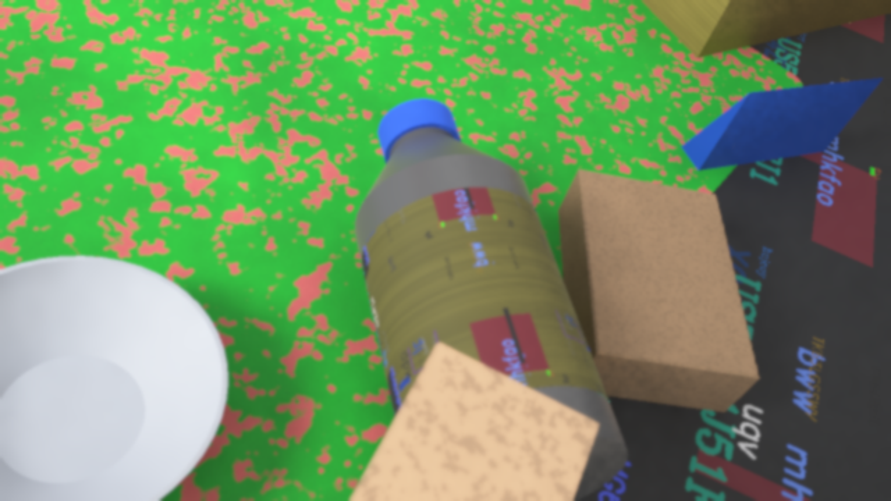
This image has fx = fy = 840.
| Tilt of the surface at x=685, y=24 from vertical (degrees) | 0 |
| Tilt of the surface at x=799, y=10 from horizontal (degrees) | 90 |
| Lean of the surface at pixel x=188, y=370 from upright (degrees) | 50 |
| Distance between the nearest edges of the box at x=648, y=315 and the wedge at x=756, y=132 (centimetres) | 4.4 |
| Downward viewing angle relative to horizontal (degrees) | 50 |
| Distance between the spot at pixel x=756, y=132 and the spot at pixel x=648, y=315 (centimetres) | 13.9 |
